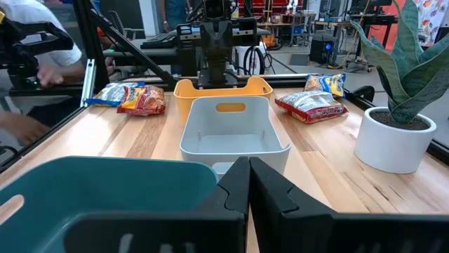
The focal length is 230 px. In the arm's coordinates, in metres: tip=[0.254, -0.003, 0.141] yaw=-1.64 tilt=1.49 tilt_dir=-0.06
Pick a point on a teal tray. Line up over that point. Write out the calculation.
Teal tray: at (75, 186)
Going straight down, the gripper lands: below the picture
Offset right in the picture ≈ -0.203 m
Offset up in the picture ≈ 0.130 m
Picture right, in the arm's axes = (cos(yaw), sin(yaw)) = (cos(-1.64), sin(-1.64)) = (-0.069, -0.998)
Picture up, in the arm's axes = (-sin(yaw), cos(yaw)) = (0.998, -0.069)
Move = offset right · picture right + offset up · picture up = -0.203 · (-0.069, -0.998) + 0.130 · (0.998, -0.069) = (0.144, 0.194) m
Goal = tip + move = (0.254, -0.003) + (0.144, 0.194) = (0.398, 0.191) m
Distance to move = √(0.144² + 0.194²) = 0.242 m
Already lined up (within 0.02 m)? 0.242 ≥ 0.02, so no
